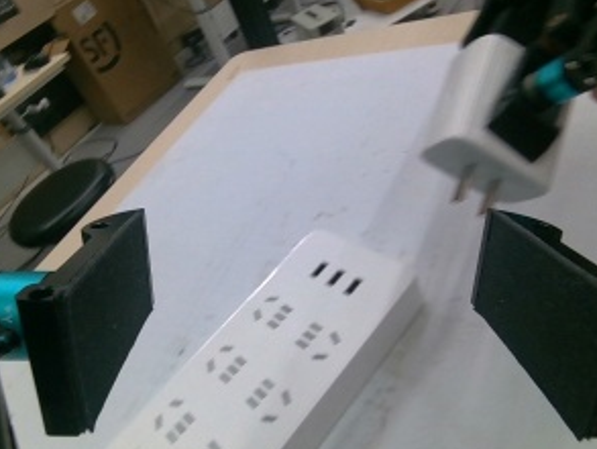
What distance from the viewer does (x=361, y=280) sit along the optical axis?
0.889ft

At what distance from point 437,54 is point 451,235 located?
0.27 meters

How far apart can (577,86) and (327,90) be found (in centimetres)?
38.9

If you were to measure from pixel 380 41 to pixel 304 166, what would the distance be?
0.809 feet

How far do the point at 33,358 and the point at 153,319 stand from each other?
29.4 centimetres

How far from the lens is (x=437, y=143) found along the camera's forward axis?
17.4 centimetres

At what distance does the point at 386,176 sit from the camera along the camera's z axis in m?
0.38

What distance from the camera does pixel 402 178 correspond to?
0.37 metres

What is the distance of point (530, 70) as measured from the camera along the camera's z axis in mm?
170

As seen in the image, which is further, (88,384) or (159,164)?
(159,164)

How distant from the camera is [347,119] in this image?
0.46 metres

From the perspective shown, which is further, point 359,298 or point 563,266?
point 359,298

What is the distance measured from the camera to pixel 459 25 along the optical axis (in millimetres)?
531

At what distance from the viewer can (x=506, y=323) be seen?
9.6 cm

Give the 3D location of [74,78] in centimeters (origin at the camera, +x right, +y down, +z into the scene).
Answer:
(-128.1, -83.3, 245.6)

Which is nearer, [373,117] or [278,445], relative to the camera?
[278,445]

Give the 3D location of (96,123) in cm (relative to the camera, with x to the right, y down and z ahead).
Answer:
(-125.0, -62.5, 267.1)
